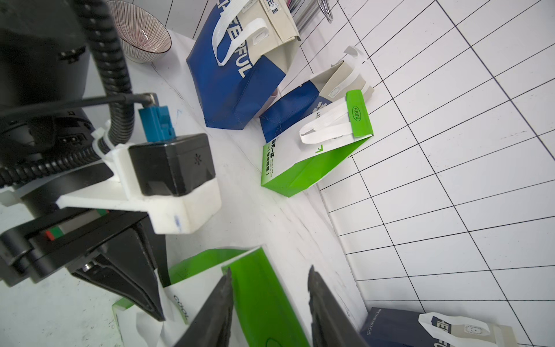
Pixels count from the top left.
How would the gripper need to translate, in its own coordinates, for its tips to touch the white handle located at column 257, row 27 in inches? Round it. Leave out the unit. Positive means right and down and forward.
Answer:
-1, -6, 14
In a straight line, how far is the takeout bag located at column 247, row 44 from the fingertips in inches? Round it. Leave out the unit.
Answer:
15
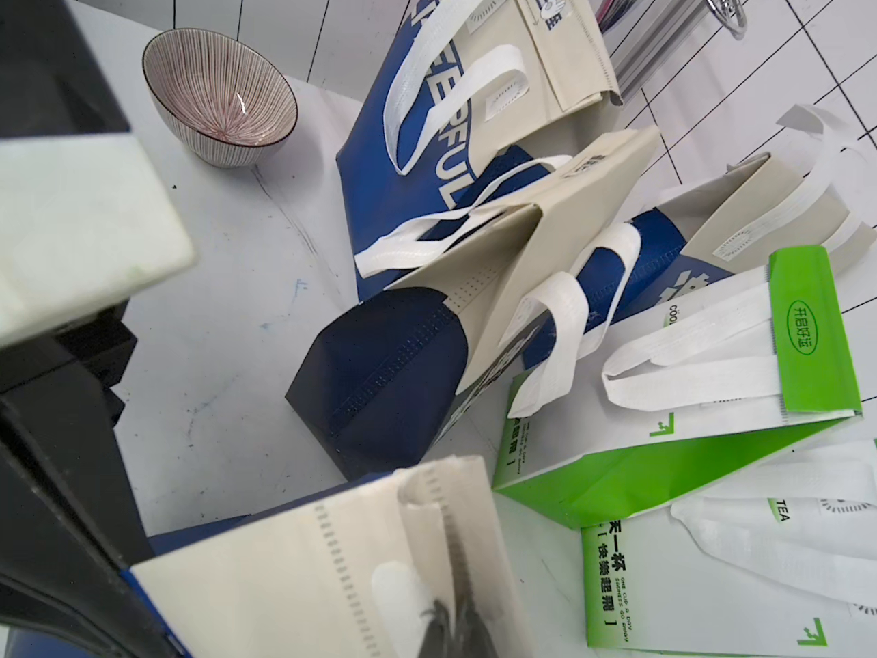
In a straight line, how far is the takeout bag located at column 401, row 363 from the fingertips in inches? Round it. Leave out the unit.
Answer:
7
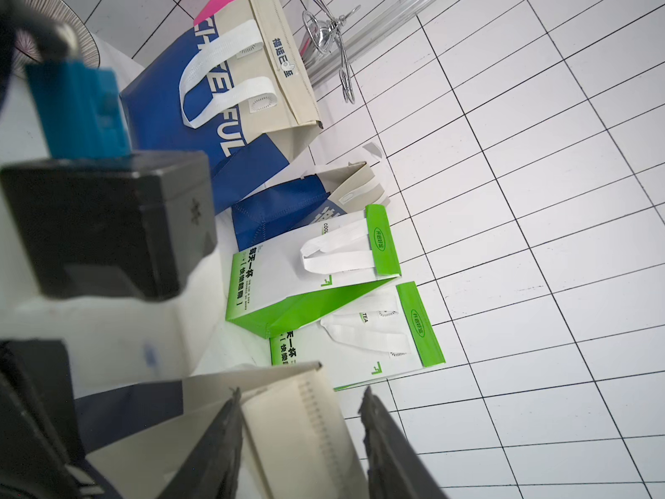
In a straight line, how far is the white handle located at column 235, row 40 from the fingertips in inches? Round it. Leave out the unit.
Answer:
15
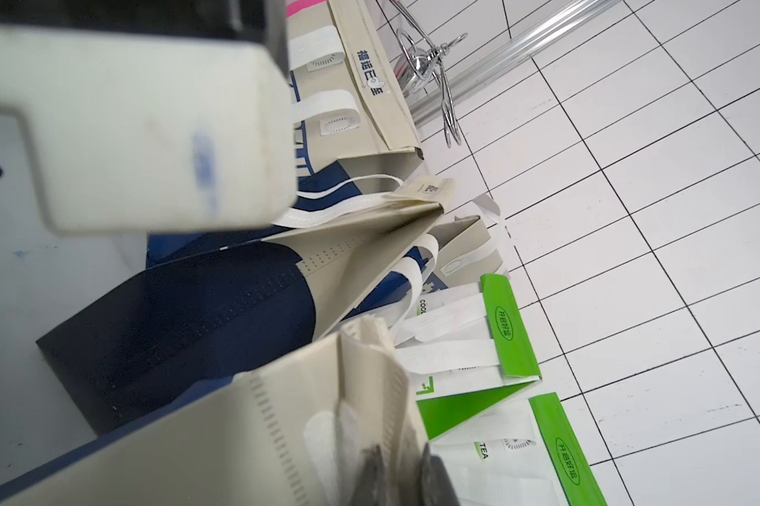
In a straight line, how far is the bag located at column 212, row 313 from the fingertips in inches? Round it. Leave out the unit.
Answer:
7
